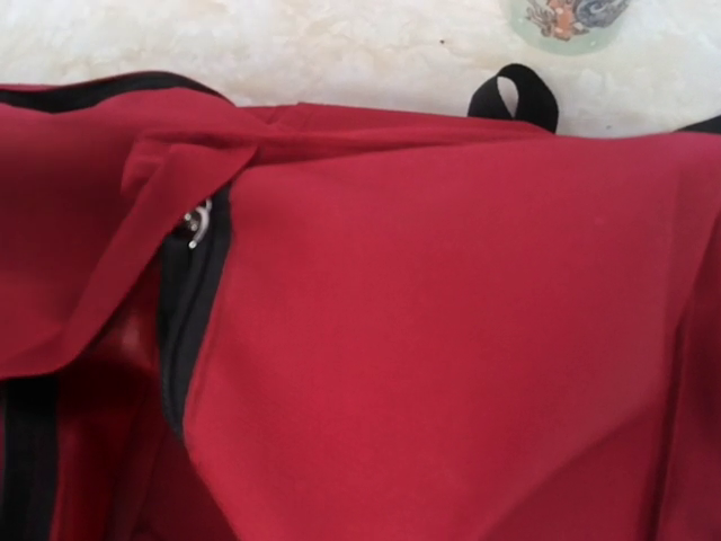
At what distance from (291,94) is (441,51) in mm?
93

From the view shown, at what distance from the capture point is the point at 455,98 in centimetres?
31.6

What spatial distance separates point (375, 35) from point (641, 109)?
0.16m

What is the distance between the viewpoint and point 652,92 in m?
0.30

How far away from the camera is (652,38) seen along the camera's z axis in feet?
1.04

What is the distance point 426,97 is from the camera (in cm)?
31.8

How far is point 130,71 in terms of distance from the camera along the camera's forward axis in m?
0.35

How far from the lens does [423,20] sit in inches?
13.30

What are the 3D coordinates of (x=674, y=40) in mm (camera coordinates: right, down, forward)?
(198, -143, 315)

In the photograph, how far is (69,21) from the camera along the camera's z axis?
379 millimetres

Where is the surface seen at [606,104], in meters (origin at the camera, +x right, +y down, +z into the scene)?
(0.143, -0.095, 0.305)

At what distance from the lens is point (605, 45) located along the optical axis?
1.033ft

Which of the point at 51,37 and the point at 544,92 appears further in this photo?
the point at 51,37

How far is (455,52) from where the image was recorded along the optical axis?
327 mm

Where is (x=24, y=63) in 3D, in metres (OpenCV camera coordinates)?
(-0.240, -0.150, 0.370)

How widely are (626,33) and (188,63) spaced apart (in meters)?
0.28

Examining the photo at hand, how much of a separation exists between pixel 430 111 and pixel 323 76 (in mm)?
68

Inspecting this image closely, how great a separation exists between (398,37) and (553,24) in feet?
0.31

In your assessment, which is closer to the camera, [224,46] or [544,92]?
[544,92]

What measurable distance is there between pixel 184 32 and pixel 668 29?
0.31 metres
